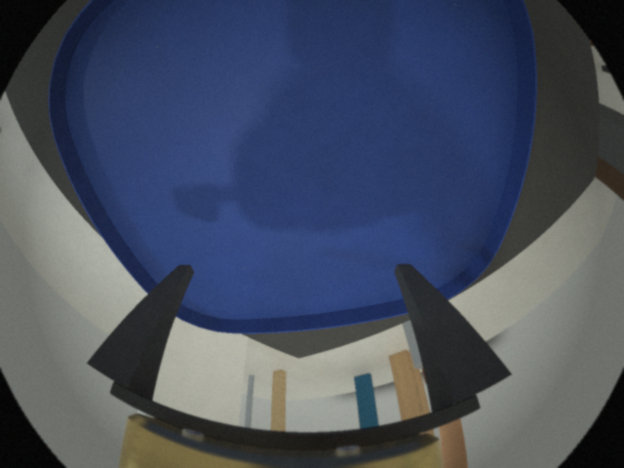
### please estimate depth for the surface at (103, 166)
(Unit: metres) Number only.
0.090

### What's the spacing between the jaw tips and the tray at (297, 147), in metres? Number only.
0.060

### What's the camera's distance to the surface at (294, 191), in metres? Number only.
0.114

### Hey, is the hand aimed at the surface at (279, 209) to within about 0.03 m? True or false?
true

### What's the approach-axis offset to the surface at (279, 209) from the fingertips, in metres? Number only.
0.038

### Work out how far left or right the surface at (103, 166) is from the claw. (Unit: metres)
left by 0.135

